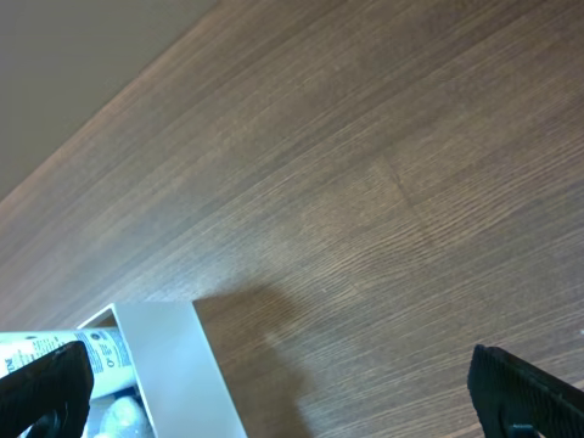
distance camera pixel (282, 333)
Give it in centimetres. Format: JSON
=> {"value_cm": 36.6}
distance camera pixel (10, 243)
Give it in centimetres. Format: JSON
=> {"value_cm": 56.0}
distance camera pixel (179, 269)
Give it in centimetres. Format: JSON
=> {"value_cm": 42.7}
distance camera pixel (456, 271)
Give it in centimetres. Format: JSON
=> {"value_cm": 31.5}
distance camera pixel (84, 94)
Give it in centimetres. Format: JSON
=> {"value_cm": 50.0}
